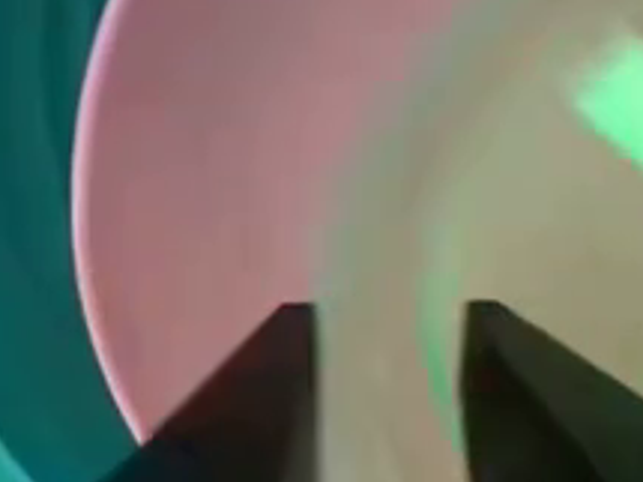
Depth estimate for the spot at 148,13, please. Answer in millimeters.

110

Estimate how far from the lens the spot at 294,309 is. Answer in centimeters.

10

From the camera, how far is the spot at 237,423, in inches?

3

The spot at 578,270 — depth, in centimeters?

16

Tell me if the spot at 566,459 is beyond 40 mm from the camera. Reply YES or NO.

YES.

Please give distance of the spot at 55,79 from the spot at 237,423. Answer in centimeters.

8

